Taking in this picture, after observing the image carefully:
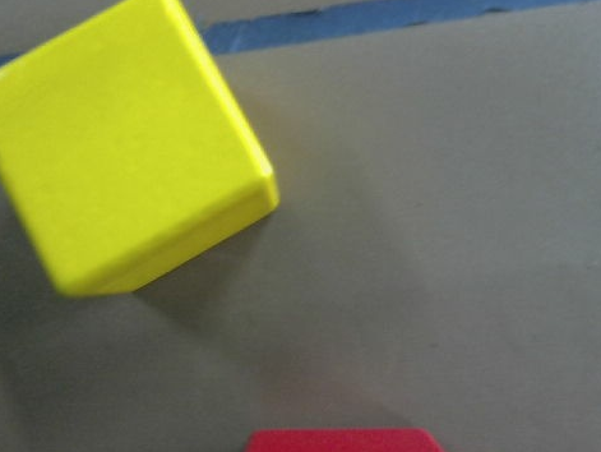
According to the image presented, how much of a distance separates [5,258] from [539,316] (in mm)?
153

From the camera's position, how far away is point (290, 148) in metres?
0.172

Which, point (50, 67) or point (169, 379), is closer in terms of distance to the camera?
point (50, 67)

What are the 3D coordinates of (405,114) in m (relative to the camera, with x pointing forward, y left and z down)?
(0.173, -0.031, -0.033)

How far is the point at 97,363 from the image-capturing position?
0.166m

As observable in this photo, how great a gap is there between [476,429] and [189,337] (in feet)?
0.278

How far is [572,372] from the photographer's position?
16.8 centimetres

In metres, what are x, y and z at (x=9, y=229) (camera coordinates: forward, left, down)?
(0.169, 0.083, 0.001)

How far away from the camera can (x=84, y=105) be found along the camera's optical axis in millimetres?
123

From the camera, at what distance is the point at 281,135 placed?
6.79 inches

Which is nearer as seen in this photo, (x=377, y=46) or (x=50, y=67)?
(x=50, y=67)

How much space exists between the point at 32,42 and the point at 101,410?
0.354 ft

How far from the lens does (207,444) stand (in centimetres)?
16.5

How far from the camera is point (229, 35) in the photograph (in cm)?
17.4

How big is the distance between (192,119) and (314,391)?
85 mm

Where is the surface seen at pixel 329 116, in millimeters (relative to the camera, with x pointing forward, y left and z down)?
(173, -9, -32)

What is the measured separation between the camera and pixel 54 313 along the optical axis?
0.548ft

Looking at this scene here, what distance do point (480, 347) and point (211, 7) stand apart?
126 millimetres

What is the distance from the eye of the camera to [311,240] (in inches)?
6.70

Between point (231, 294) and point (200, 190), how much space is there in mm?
53

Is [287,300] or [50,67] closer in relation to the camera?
[50,67]
